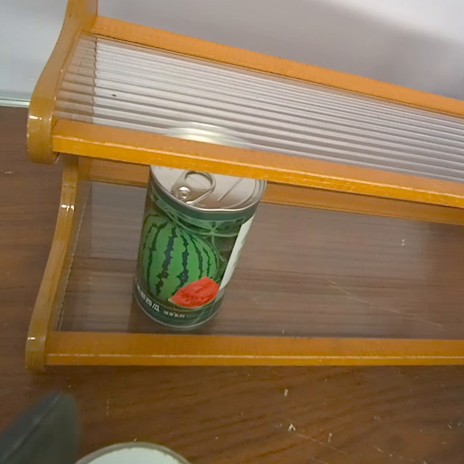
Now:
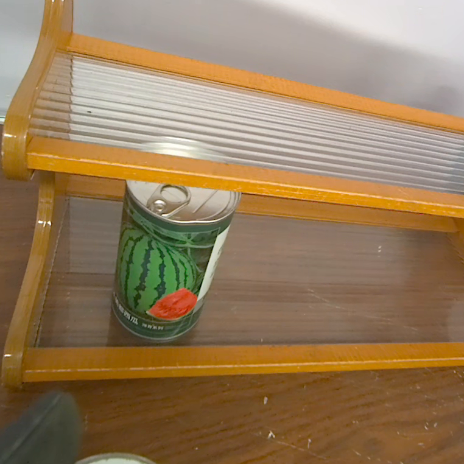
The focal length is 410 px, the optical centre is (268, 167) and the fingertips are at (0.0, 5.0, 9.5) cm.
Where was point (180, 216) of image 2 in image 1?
[205, 204]
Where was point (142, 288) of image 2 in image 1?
[165, 276]
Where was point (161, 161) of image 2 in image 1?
[187, 146]
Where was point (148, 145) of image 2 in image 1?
[172, 130]
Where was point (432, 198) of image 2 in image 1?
out of view
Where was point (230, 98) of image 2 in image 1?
[255, 84]
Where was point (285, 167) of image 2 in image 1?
[311, 155]
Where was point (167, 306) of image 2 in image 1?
[189, 294]
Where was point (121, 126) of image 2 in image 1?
[145, 110]
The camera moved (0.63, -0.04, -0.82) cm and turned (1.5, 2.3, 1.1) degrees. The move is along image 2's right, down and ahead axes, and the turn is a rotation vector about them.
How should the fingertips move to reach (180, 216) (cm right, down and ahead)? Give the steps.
Same point in image 1: (205, 204)
Lens distortion: small
Without the rotation = (205, 204) rotated by (-1.5, -2.3, -1.1) degrees = (189, 217)
Parallax in x = 189 − 180 = 9 px, too small to triangulate
Estimated depth ≈ 24.7 cm
Right of the camera ≈ -5.3 cm
Down from the camera ≈ 2.8 cm
Offset = (right, down, depth) − fingertips = (-5.3, 2.8, 24.7) − (0.0, 5.0, 9.5) = (-5.3, -2.2, 15.2) cm
Would the fingertips close on that exact spot? no
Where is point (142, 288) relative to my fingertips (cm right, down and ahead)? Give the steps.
Same point in image 1: (165, 276)
Lens distortion: small
Without the rotation = (165, 276) rotated by (-1.5, -2.3, -1.1) degrees = (149, 291)
Parallax in x = 149 − 142 = 7 px, too small to triangulate
Estimated depth ≈ 27.9 cm
Right of the camera ≈ -8.6 cm
Down from the camera ≈ 7.7 cm
Offset = (right, down, depth) − fingertips = (-8.6, 7.7, 27.9) − (0.0, 5.0, 9.5) = (-8.6, 2.7, 18.4) cm
Would the fingertips close on that exact spot? no
